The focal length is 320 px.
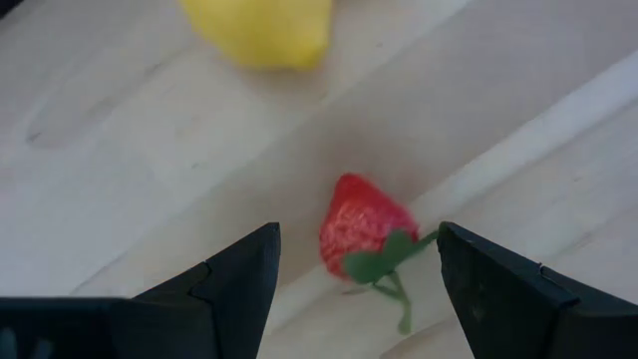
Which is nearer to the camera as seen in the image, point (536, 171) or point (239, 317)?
point (239, 317)

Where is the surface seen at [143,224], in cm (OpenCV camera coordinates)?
(-6.8, 1.6, 12.3)

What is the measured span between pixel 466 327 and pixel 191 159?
10.6 centimetres

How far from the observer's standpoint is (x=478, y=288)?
80mm

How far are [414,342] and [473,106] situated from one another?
0.090 meters

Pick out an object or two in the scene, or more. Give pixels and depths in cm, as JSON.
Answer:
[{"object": "lemon", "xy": [261, 29], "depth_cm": 8.9}, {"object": "strawberry", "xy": [361, 231], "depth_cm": 9.6}]

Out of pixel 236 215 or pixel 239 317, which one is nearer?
pixel 239 317

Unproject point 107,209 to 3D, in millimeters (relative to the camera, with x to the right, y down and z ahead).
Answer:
(-82, 10, 123)

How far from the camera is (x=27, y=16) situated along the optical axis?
0.121m

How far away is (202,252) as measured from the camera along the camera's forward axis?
0.401ft

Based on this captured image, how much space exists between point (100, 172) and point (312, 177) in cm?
8.1

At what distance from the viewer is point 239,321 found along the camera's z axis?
80 millimetres

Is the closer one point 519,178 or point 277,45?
point 277,45

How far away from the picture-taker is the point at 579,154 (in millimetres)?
116

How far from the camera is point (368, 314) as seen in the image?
121mm

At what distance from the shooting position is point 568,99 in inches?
4.55

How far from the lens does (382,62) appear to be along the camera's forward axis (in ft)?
0.384

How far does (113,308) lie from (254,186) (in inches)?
3.18
